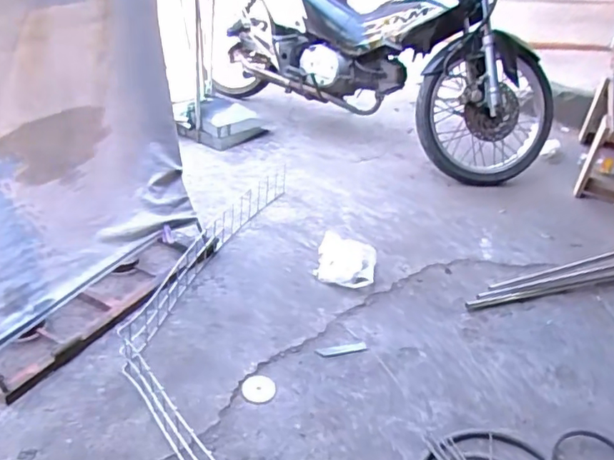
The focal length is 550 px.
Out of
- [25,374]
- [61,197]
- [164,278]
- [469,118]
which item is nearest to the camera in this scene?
[25,374]

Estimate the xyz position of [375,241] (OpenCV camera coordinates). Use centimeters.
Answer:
(21.2, 3.4, 170.6)

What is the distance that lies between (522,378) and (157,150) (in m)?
1.072

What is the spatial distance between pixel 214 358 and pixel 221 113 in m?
1.452

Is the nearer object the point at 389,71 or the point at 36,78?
the point at 36,78

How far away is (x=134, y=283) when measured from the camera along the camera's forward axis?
4.640ft

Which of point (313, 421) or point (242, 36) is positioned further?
point (242, 36)

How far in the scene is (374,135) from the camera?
2484 millimetres

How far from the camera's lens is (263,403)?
114.7 centimetres

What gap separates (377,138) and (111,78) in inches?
53.80

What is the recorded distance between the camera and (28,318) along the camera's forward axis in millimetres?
1110

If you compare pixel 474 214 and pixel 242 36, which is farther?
pixel 242 36

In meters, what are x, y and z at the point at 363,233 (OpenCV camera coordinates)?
(0.179, 0.010, 1.748)

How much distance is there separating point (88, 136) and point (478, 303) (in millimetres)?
1092

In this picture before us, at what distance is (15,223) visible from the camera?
3.761ft

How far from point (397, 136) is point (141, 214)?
138.6 cm

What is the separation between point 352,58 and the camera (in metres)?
2.180

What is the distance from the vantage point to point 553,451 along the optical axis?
110.1cm

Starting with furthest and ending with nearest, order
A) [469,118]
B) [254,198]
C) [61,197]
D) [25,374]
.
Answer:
[469,118], [254,198], [61,197], [25,374]

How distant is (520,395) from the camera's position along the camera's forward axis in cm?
124.6

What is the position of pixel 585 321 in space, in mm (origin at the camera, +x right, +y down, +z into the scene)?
(747, 245, 1492)

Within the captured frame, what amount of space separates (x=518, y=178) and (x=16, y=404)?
1.877 meters

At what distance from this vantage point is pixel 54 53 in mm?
1223
